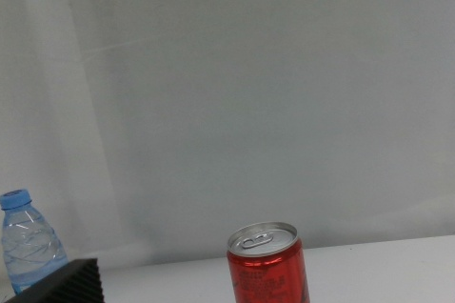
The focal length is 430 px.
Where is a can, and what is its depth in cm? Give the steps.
Pixel: (270, 284)
Opposite edges: (234, 290), (307, 280)
Span in the image = sqrt((307 - 234)^2 + (290 - 280)^2) = 74 px
Actual span ≈ 5.2 cm
Depth = focal length * actual span / span in the image = 430 * 5.2 / 74 = 30.2 cm
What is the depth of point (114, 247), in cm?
64.3
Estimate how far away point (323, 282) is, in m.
0.512
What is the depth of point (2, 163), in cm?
60.3
